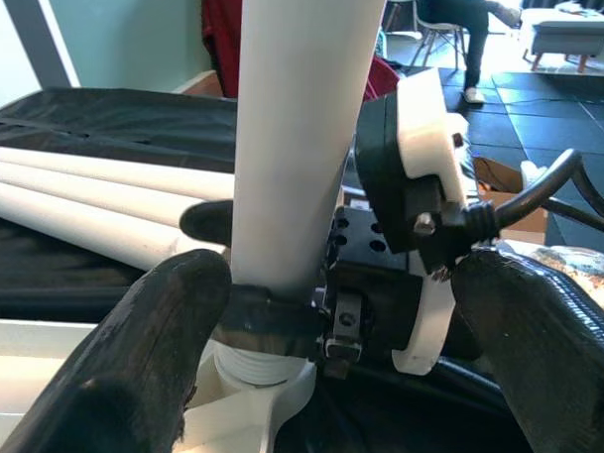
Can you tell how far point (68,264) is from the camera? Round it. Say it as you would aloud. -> twelve inches
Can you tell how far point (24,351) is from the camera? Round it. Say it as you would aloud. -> nine inches
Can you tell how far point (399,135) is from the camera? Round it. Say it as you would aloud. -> five inches
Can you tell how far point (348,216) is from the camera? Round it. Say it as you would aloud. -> seven inches
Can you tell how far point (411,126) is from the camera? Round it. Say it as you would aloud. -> five inches
